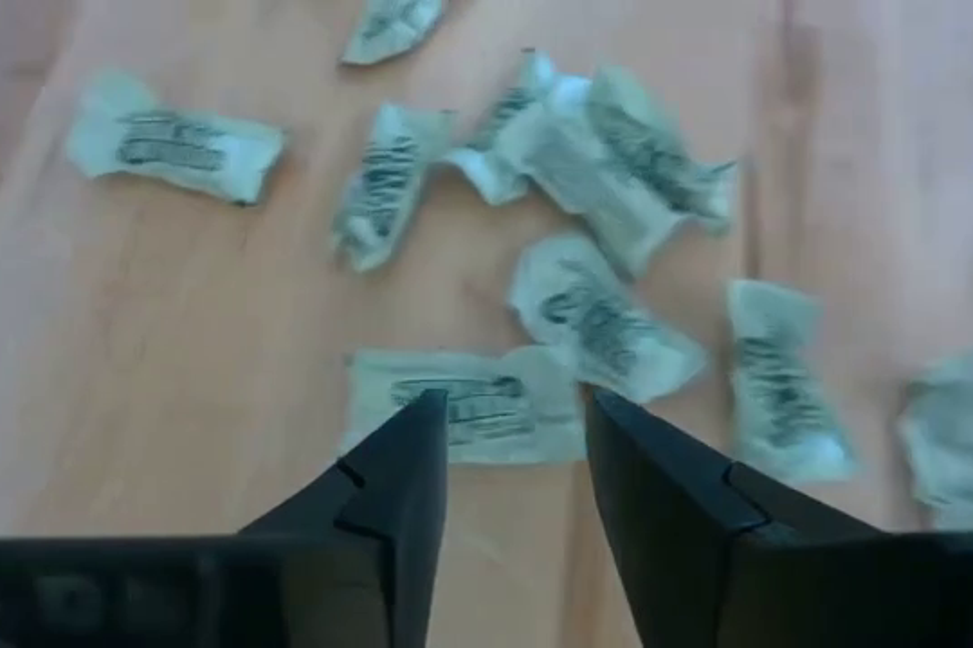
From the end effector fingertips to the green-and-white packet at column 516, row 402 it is 0.038 m.
